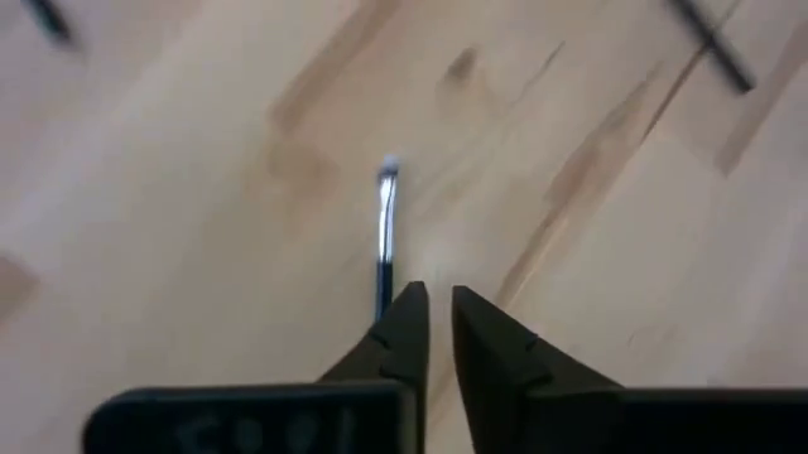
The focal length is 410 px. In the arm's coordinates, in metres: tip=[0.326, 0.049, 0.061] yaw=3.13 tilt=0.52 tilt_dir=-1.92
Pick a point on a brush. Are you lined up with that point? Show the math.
Brush: pixel (385, 240)
Going straight down, the gripper lands at: (407, 297)
Offset right in the picture: about -0.009 m
Offset up in the picture: about 0.022 m
Picture right, in the arm's axes = (cos(yaw), sin(yaw)) = (cos(3.13), sin(3.13)) = (-1.000, 0.012)
Picture up, in the arm's axes = (-sin(yaw), cos(yaw)) = (-0.012, -1.000)
Move = offset right * picture right + offset up * picture up = -0.009 * (-1.000, 0.012) + 0.022 * (-0.012, -1.000) = (0.009, -0.022) m
New position = tip + move = (0.326, 0.049) + (0.009, -0.022) = (0.335, 0.027) m
Length of the move = sqrt(0.009^2 + (-0.022)^2) = 0.024 m
Lined up (within 0.02 m)? 0.024 >= 0.02, so no
